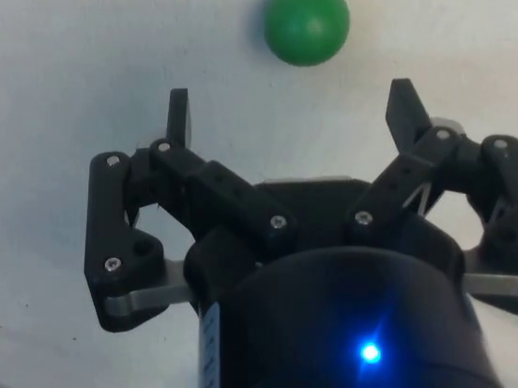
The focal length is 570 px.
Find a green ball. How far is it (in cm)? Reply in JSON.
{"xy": [308, 21], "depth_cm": 27.7}
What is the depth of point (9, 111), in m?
0.371
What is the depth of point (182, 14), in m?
0.319
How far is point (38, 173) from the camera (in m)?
0.408
